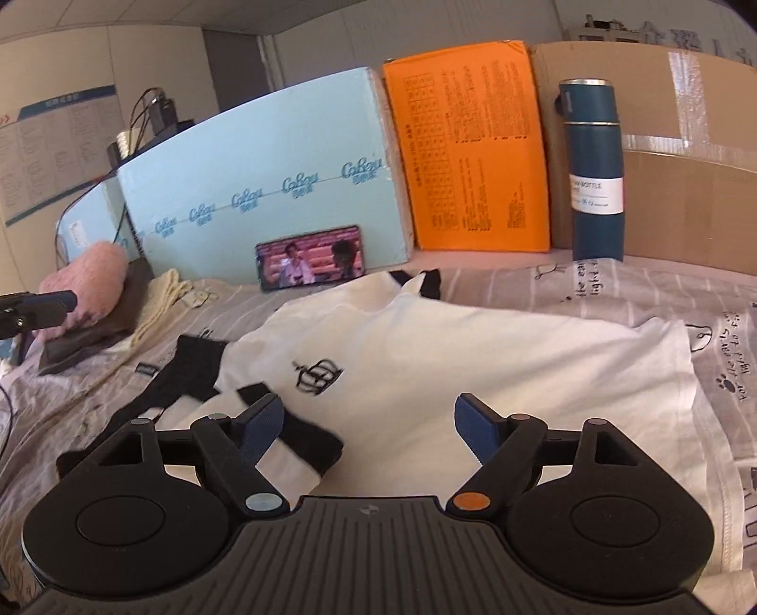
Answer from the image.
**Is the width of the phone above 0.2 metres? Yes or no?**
no

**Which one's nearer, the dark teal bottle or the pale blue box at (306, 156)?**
the dark teal bottle

